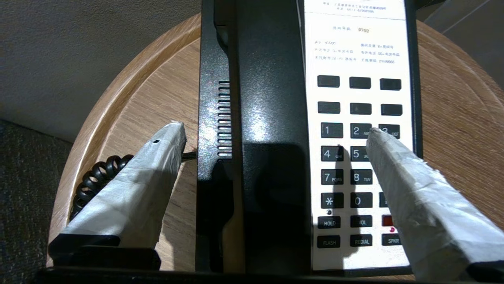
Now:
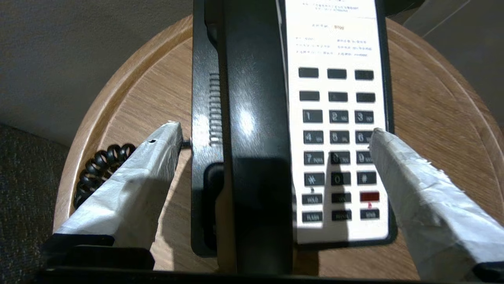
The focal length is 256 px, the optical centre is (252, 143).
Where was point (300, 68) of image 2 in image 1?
[319, 76]
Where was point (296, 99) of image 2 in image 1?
[314, 111]
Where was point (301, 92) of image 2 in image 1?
[319, 103]
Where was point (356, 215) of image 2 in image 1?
[378, 241]
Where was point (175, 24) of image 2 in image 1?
[181, 23]
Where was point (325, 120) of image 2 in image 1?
[346, 134]
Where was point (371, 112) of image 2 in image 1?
[397, 125]
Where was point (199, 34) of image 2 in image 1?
[208, 35]
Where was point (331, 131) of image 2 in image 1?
[352, 147]
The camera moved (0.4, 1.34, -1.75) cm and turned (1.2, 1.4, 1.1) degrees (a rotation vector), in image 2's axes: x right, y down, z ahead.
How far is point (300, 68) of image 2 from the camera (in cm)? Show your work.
In image 1: (319, 76)
Lens distortion: small
Without the rotation = (319, 76) rotated by (-1.2, -1.4, -1.1) degrees = (311, 81)
Parallax in y = 81 - 68 = 13 px
Pixels from centre = 81 - 143 = -62 px
Depth = (focal length * move down - pixels from centre * move ahead) / parallax = (256 * 1.34 - (-62) * (-1.75)) / 13 = (343.04 - 108.5) / 13 = 234.54 / 13 = 18.0 cm
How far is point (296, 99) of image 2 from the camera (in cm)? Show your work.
In image 1: (314, 111)
Lens distortion: small
Without the rotation = (314, 111) rotated by (-1.2, -1.4, -1.1) degrees = (307, 115)
Parallax in y = 115 - 99 = 16 px
Pixels from centre = 115 - 143 = -28 px
Depth = (focal length * move down - pixels from centre * move ahead) / parallax = (256 * 1.34 - (-28) * (-1.75)) / 16 = (343.04 - 49) / 16 = 294.04 / 16 = 18.4 cm
